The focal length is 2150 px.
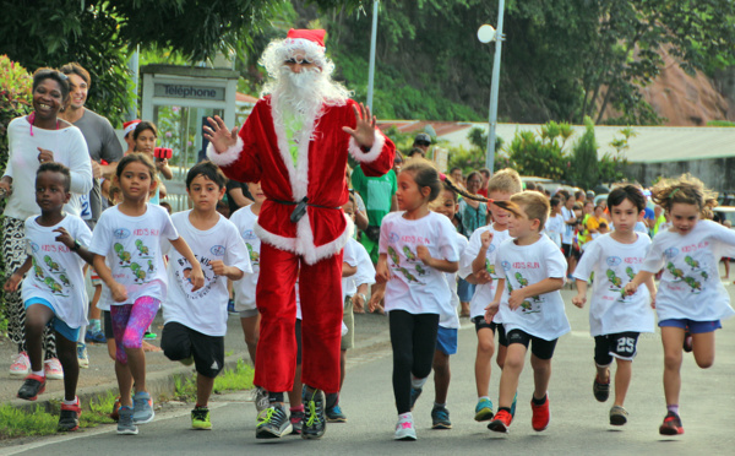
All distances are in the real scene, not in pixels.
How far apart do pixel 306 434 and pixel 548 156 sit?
6847 cm

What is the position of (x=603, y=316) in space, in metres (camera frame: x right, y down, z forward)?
(1.52, 0.57, 13.81)

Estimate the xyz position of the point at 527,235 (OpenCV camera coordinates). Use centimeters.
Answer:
(98, 5, 1323)

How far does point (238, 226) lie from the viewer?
14584 millimetres

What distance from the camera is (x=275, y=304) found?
1179 cm

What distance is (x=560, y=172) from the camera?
7911cm

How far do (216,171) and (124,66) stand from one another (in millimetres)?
15101

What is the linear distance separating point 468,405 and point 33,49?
11.4 metres

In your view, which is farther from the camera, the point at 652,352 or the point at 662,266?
the point at 652,352

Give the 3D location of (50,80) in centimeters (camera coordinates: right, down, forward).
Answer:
(-202, -94, 1372)

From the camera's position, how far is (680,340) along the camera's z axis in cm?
1331

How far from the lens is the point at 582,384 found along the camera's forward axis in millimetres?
17102

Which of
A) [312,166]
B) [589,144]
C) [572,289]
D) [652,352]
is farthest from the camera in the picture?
[589,144]

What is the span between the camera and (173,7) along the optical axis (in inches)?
997

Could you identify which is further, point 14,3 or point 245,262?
point 14,3

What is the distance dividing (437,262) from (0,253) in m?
6.08

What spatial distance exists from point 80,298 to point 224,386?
3.49 meters

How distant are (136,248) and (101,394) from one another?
193 centimetres

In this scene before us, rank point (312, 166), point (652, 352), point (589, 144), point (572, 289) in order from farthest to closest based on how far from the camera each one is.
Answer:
point (589, 144)
point (572, 289)
point (652, 352)
point (312, 166)

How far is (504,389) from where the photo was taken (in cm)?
1249

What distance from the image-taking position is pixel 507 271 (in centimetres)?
1312

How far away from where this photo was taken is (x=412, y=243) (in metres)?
12.9

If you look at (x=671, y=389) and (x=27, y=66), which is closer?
(x=671, y=389)
